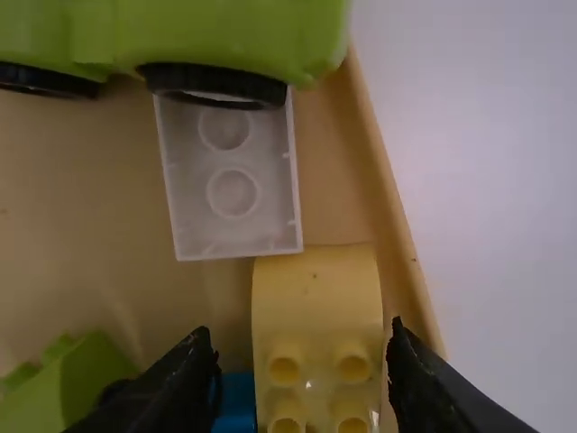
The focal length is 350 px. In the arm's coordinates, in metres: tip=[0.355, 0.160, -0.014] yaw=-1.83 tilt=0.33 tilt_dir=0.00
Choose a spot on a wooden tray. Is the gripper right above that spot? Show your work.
Wooden tray: pixel (394, 216)
Going straight down, the gripper lands at: (298, 347)
Gap right in the picture ≈ 0.026 m
Gap up in the picture ≈ 0.034 m
Picture right, in the arm's axes = (cos(yaw), sin(yaw)) = (cos(-1.83), sin(-1.83)) = (-0.256, -0.967)
Picture up, in the arm's axes = (-sin(yaw), cos(yaw)) = (0.967, -0.256)
Move = gap right · picture right + gap up · picture up = 0.026 · (-0.256, -0.967) + 0.034 · (0.967, -0.256) = (0.026, -0.034) m
Goal = tip + move = (0.355, 0.160) + (0.026, -0.034) = (0.381, 0.126) m
Distance to move = √(0.026² + (-0.034)²) = 0.043 m
Lined up (within 0.02 m)? 0.043 ≥ 0.02, so no
